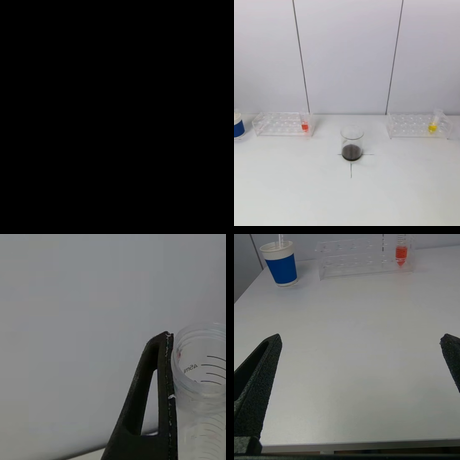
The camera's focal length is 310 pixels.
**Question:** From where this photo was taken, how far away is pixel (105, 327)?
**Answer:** That's 301 millimeters.

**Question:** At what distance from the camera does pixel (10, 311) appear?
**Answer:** That's 275 millimeters.

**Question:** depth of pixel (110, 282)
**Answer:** About 272 millimeters.

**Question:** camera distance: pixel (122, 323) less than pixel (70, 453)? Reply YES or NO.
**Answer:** YES.

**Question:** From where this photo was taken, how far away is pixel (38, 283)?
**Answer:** 263 millimeters.

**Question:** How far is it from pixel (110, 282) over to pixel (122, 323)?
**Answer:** That's roughly 46 millimeters.

